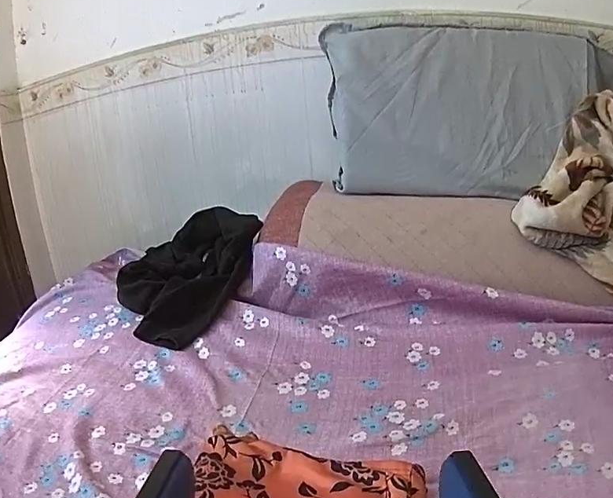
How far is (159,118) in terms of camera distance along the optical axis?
119.0 centimetres

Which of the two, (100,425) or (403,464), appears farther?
(100,425)

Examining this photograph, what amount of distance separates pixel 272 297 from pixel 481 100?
0.569 m

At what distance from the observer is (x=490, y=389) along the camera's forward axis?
25.05 inches

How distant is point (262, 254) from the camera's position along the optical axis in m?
0.934

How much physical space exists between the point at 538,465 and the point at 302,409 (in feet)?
1.055

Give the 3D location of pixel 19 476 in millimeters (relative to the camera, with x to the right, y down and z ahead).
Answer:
(-381, 280, 498)

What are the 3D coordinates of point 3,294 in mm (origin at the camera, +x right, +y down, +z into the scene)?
(-911, 101, 1246)

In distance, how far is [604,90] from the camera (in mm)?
851

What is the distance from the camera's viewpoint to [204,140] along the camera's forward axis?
46.48 inches

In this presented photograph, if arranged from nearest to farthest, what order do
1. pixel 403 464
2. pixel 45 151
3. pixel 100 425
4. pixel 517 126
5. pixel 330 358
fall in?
pixel 403 464
pixel 100 425
pixel 330 358
pixel 517 126
pixel 45 151

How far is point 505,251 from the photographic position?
2.649 feet

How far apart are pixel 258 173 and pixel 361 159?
310 mm

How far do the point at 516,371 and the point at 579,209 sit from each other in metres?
0.307

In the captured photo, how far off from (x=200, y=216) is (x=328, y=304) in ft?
1.222

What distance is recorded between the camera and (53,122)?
1265 millimetres

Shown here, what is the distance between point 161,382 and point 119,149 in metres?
0.775

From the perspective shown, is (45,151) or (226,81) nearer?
(226,81)

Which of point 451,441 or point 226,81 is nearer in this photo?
point 451,441

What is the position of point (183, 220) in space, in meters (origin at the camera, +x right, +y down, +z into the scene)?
(-0.327, -0.082, 1.266)

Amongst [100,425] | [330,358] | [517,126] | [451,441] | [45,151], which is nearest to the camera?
[451,441]

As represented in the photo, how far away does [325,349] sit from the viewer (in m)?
0.770

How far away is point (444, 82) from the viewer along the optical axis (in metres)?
0.907
